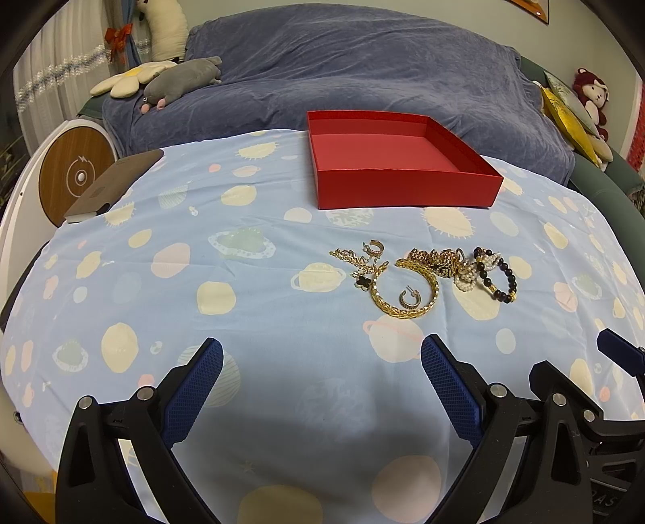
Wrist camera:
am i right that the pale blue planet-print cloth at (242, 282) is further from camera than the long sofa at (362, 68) No.
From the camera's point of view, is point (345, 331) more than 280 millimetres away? No.
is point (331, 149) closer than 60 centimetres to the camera Yes.
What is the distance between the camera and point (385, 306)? 19 centimetres.
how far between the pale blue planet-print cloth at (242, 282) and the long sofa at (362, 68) 118 centimetres.
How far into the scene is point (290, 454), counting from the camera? 12 centimetres.
